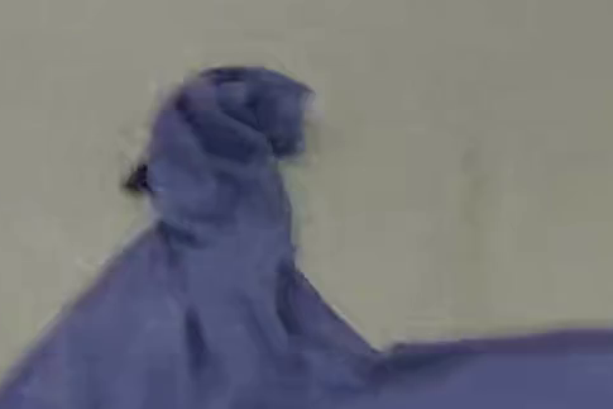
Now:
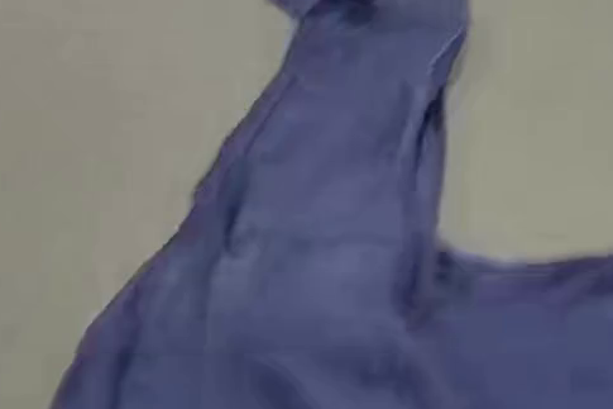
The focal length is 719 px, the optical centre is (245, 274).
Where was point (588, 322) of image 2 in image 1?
[567, 375]
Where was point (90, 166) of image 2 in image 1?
[105, 171]
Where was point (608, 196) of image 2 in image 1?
[599, 259]
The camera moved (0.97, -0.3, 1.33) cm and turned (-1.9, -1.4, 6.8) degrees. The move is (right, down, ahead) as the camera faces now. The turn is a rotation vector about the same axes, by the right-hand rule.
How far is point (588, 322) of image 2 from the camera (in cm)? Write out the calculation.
Same point in image 1: (567, 375)
Lens distortion: too large to triangulate
Estimated depth ~ 31.7 cm
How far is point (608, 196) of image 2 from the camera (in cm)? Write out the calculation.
Same point in image 1: (599, 259)
Lens distortion: too large to triangulate
Estimated depth ~ 37.3 cm
